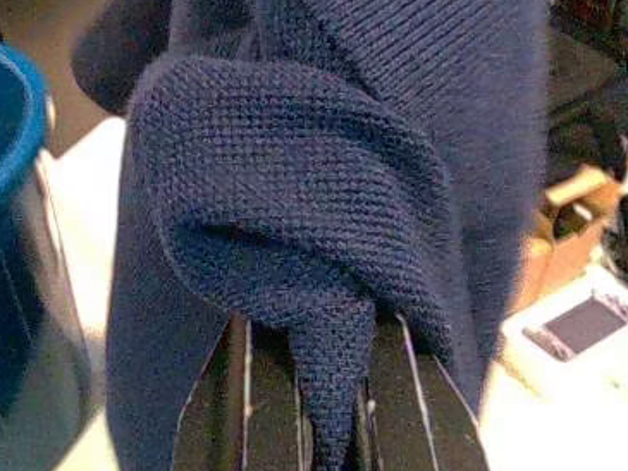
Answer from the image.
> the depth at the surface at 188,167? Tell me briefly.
The camera sees the surface at 188,167 at a depth of 7.8 centimetres.
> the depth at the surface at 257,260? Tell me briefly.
The camera sees the surface at 257,260 at a depth of 7.8 centimetres.
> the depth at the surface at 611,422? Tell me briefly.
The camera sees the surface at 611,422 at a depth of 102.9 centimetres.
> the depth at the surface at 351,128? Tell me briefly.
The camera sees the surface at 351,128 at a depth of 8.0 centimetres.
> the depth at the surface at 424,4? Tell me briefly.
The camera sees the surface at 424,4 at a depth of 8.6 centimetres.
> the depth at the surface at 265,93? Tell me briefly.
The camera sees the surface at 265,93 at a depth of 7.8 centimetres.
